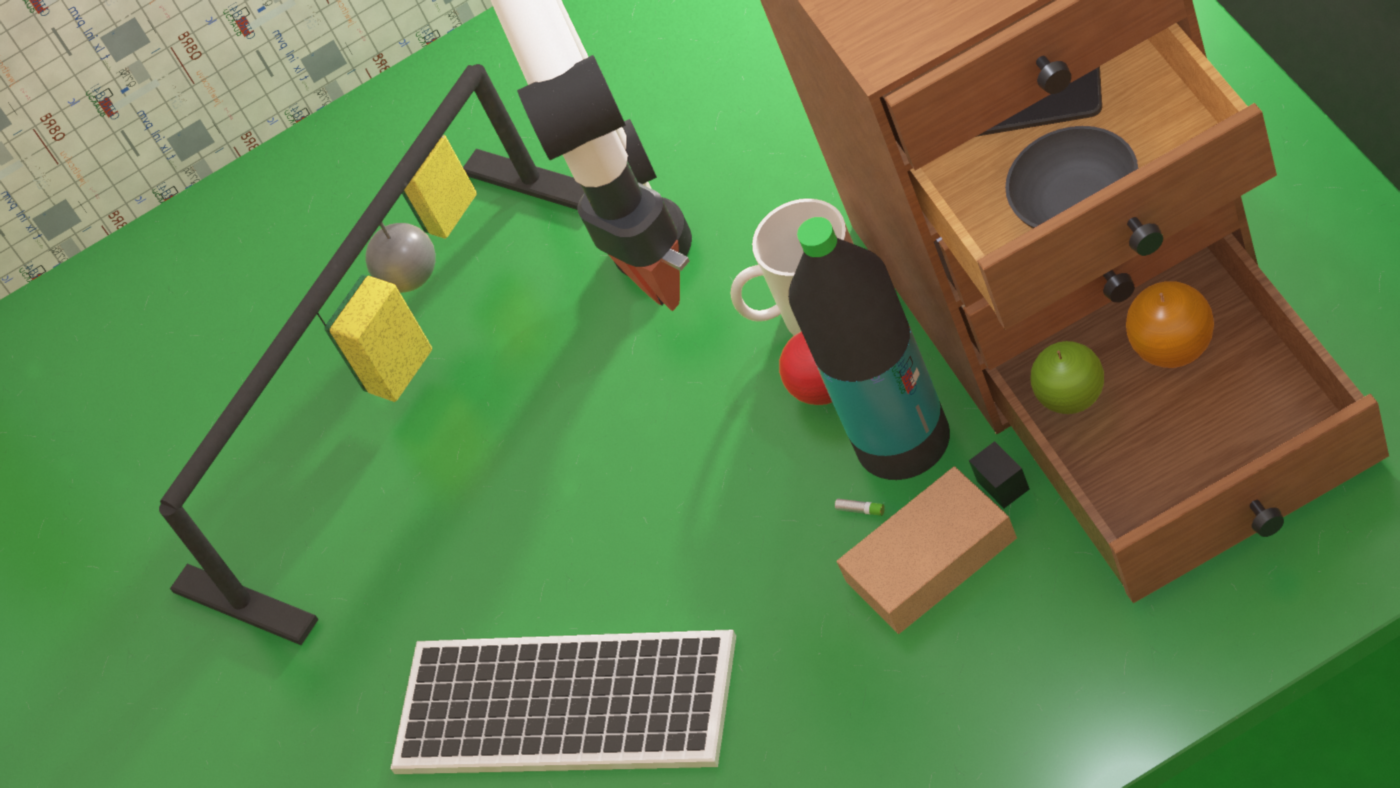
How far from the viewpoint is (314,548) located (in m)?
3.00

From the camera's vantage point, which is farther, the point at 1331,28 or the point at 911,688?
the point at 1331,28

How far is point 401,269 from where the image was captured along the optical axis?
300.9cm

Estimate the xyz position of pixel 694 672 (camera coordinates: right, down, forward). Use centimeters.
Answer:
(-0.5, 24.3, 278.0)

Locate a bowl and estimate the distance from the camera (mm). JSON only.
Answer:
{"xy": [1065, 171], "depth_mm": 2619}

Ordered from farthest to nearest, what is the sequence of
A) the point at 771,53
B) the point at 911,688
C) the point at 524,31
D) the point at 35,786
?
the point at 771,53, the point at 35,786, the point at 911,688, the point at 524,31

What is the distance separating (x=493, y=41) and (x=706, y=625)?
2.596ft

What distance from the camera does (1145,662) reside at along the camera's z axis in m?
2.67

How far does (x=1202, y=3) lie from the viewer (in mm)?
3074

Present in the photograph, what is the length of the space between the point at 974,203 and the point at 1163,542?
1.063ft

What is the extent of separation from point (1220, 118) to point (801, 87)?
0.42 metres

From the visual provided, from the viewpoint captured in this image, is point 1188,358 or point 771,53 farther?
point 771,53

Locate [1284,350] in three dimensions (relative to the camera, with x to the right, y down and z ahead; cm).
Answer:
(51.4, -3.8, 280.2)

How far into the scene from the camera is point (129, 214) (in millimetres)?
3318

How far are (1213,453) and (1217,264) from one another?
20.5cm

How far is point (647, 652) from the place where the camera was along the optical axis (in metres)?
2.81

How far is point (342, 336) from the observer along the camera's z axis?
9.707 feet

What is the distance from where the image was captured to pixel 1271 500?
2.68 meters

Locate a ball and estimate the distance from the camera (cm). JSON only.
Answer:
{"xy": [401, 256], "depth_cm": 300.7}
